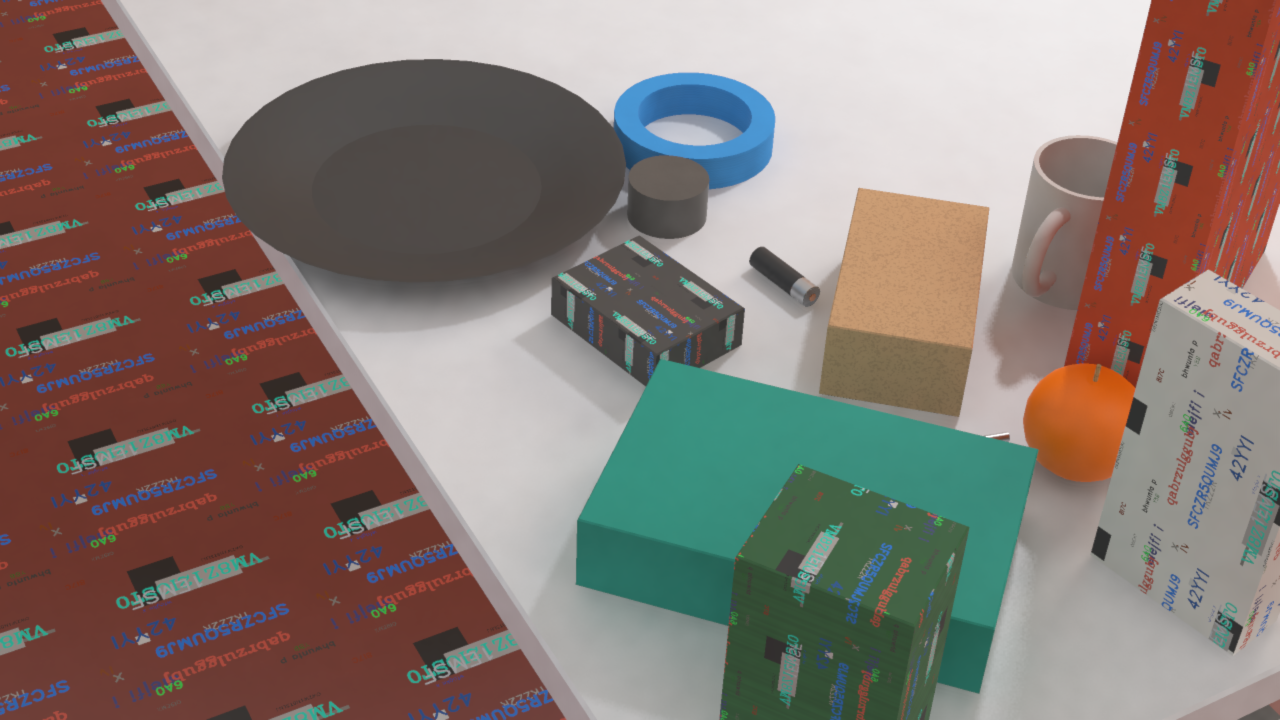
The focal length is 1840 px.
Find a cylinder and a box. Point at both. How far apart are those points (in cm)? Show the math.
Cylinder: at (667, 196), depth ~ 113.9 cm
Box: at (646, 309), depth ~ 105.1 cm
Offset across the image ~ 7.4 cm
Depth offset = 113.9 - 105.1 = 8.8 cm
Distance = sqrt(offset across the image**2 + depth offset**2) = sqrt(7.4**2 + 8.8**2) = 11.5 cm
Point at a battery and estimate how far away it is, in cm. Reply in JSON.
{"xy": [784, 276], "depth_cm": 110.7}
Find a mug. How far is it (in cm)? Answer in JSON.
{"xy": [1061, 218], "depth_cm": 106.4}
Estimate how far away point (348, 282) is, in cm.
110.7
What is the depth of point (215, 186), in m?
2.349
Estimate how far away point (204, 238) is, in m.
2.263
